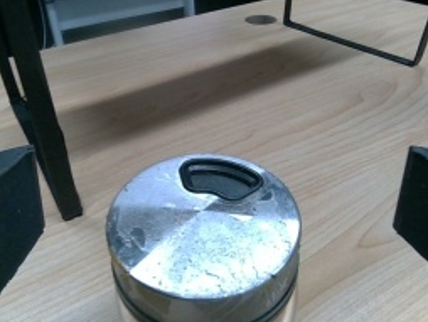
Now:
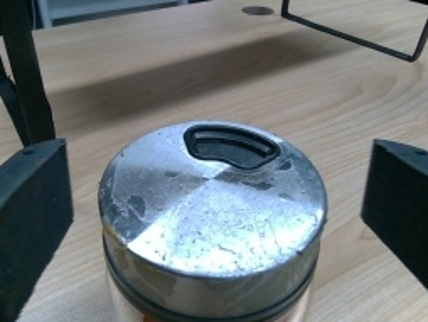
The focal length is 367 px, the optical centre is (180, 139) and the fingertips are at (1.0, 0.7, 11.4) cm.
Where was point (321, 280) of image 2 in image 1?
[319, 288]
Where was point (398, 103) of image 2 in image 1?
[398, 110]
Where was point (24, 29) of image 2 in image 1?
[33, 61]
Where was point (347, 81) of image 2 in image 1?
[348, 89]
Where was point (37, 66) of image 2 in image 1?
[47, 89]
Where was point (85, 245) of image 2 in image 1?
[98, 259]
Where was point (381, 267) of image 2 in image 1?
[377, 274]
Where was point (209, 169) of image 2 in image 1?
[200, 201]
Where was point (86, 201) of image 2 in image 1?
[99, 217]
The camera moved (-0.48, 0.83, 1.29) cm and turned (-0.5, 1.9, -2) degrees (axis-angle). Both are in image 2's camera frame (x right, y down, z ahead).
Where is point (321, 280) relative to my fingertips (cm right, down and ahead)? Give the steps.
In image 1: (319, 288)
Lens distortion: small
With the camera's turn undone = (319, 288) rotated by (0.5, -1.9, 2) degrees = (300, 287)
Parallax in x = 300 - 321 = -21 px
Pixels from centre = 300 - 180 = 120 px
Depth = (focal length * move right - pixels from centre * move ahead) / parallax = (367 * (-0.48) - 120 * 1.29) / (-21) = (-176.16 - 154.8) / (-21) = -330.96 / (-21) = 15.8 cm
Right of the camera = (x - centre x) * depth / focal length = (321 - 180) * 15.8 / 367 = 6.1 cm
Down from the camera = (y - centre y) * depth / focal length = (280 - 139) * 15.8 / 367 = 6.1 cm
From the fingertips = (right, down, depth) - fingertips = (6.1, 6.1, 15.8) - (1.0, 0.7, 11.4) = (5.1, 5.4, 4.4) cm
Between the fingers? no
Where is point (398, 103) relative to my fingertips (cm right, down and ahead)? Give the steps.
In image 1: (398, 110)
Lens distortion: small
With the camera's turn undone = (398, 110) rotated by (0.5, -1.9, 2) degrees = (383, 115)
Parallax in x = 383 - 398 = -15 px
Pixels from centre = 383 - 180 = 203 px
Depth = (focal length * move right - pixels from centre * move ahead) / parallax = (367 * (-0.48) - 203 * 1.29) / (-15) = (-176.16 - 261.87) / (-15) = -438.03 / (-15) = 29.2 cm
Right of the camera ~ 17.5 cm
Down from the camera ~ -2.9 cm
From the fingertips = (right, down, depth) - fingertips = (17.5, -2.9, 29.2) - (1.0, 0.7, 11.4) = (16.5, -3.6, 17.8) cm
Between the fingers? no
